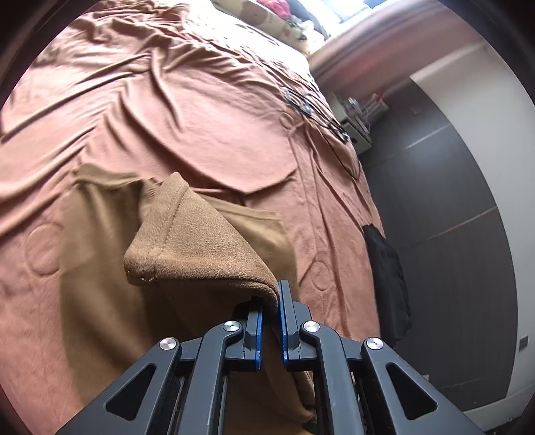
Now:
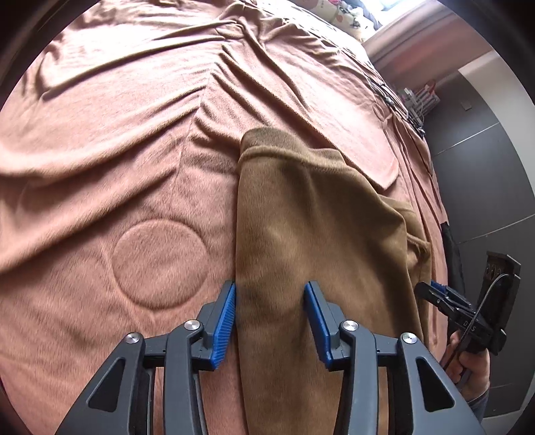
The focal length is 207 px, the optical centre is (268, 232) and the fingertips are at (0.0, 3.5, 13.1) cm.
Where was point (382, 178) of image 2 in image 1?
[252, 184]
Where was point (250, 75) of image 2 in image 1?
[132, 110]
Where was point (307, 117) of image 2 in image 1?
[171, 139]
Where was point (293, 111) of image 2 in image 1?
[154, 137]
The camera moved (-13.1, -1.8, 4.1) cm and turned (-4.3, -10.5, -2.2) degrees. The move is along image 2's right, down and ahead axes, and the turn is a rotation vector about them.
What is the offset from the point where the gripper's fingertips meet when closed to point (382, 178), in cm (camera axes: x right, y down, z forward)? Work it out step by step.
In image 1: (252, 184)
Lens distortion: too large to triangulate
Estimated depth ≈ 26.6 cm
Right of the camera ≈ 16.9 cm
Down from the camera ≈ -8.0 cm
Offset = (right, down, depth) - fingertips = (16.9, -8.0, 26.6) - (0.0, 3.5, 13.1) = (16.9, -11.5, 13.5) cm
Between the fingers? no
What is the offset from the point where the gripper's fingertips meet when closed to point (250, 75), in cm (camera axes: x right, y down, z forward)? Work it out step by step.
In image 1: (132, 110)
Lens distortion: too large to triangulate
Estimated depth ≈ 19.1 cm
Right of the camera ≈ -2.1 cm
Down from the camera ≈ -18.4 cm
Offset = (right, down, depth) - fingertips = (-2.1, -18.4, 19.1) - (0.0, 3.5, 13.1) = (-2.1, -21.9, 6.0) cm
Between the fingers? no
